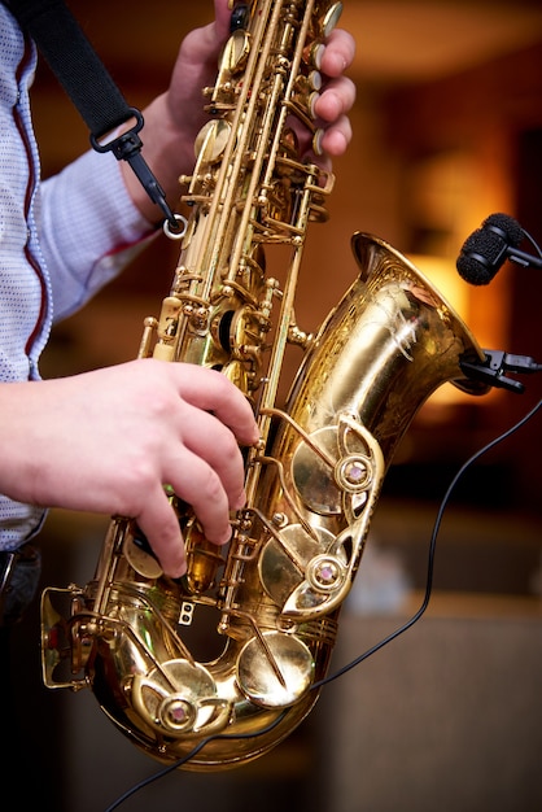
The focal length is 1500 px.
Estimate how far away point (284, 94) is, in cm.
89.8
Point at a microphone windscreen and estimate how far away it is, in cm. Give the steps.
Pixel: (480, 257)
Endpoints: (470, 283), (490, 231)
Span in pixels = sqrt((490 - 470)**2 + (283 - 231)**2) = 56 px
Physical span ~ 3.2 cm
Distance from the camera = focal length * physical span / span in pixels = 1500 * 3.2 / 56 = 85.7 cm
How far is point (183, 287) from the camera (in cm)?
84.1
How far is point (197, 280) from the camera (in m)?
0.841
